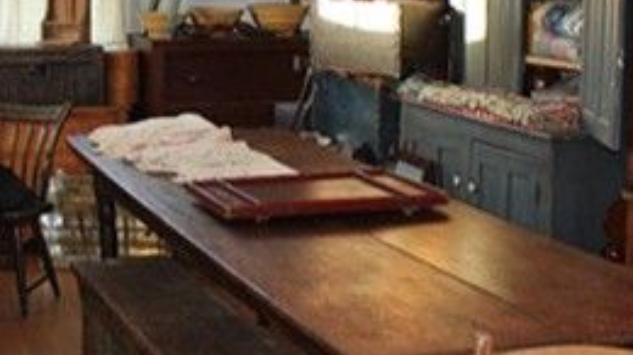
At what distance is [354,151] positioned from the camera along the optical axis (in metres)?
6.45

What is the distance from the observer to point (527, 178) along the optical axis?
511cm

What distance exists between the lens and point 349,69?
21.4 ft

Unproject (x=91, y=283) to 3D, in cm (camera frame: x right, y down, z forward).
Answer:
(-79, 37, 502)

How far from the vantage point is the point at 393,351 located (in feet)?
9.39

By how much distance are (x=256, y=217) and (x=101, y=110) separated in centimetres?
352

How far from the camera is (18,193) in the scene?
630cm

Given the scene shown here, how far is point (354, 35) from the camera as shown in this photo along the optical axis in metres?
6.47

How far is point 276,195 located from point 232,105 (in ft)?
11.1

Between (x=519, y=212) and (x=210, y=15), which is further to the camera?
(x=210, y=15)

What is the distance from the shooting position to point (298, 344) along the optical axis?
126 inches

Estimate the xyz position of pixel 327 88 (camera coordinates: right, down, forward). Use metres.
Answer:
(0.05, -0.43, 6.88)

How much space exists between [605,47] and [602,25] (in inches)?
3.0

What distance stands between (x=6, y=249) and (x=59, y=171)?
542 millimetres

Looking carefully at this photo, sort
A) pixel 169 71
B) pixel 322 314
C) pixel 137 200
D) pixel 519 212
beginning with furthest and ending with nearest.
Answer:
pixel 169 71
pixel 519 212
pixel 137 200
pixel 322 314

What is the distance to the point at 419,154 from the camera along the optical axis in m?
5.91

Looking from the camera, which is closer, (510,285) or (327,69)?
(510,285)

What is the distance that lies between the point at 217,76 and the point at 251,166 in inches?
113

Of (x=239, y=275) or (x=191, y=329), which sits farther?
(x=191, y=329)

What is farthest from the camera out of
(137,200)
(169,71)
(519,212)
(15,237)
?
(169,71)

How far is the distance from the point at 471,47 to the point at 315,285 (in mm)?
2753

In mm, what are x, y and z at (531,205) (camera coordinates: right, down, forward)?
(754, 96, 5094)

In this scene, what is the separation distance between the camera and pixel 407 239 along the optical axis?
3.85 meters
